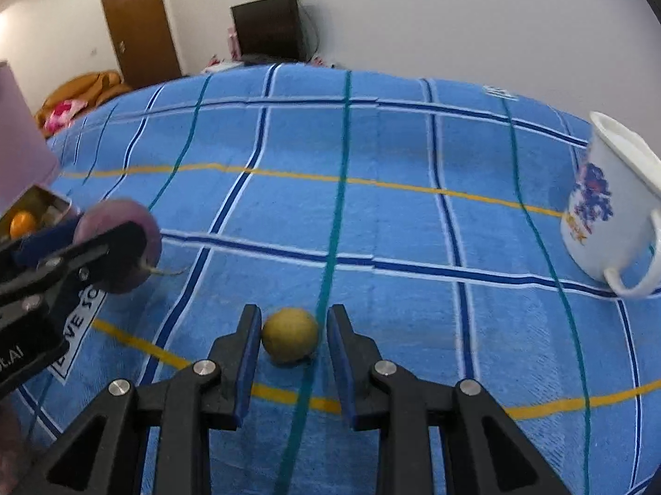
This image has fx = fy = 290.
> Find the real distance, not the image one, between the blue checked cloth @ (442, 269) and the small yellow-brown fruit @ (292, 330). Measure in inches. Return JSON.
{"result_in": 3.7}
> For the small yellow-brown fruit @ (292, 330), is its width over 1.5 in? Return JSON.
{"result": false}
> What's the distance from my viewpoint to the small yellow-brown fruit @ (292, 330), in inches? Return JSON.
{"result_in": 4.4}
